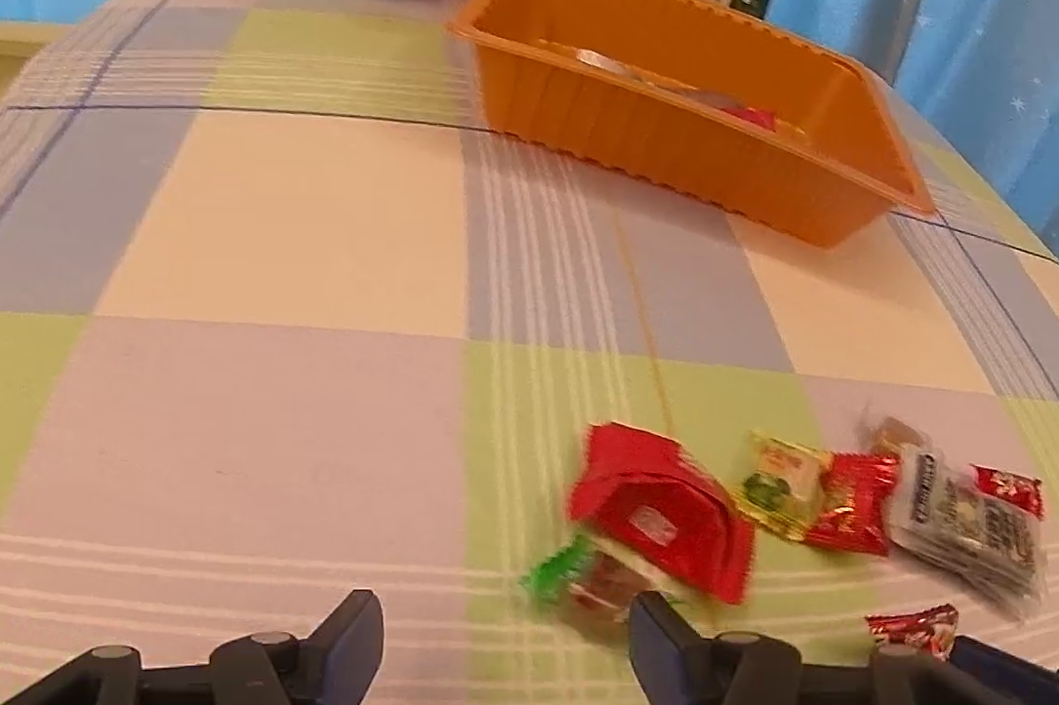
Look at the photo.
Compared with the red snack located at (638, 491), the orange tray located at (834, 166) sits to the right in the photo.
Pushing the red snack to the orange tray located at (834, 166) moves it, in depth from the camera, farther
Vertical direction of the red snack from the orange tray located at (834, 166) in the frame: down
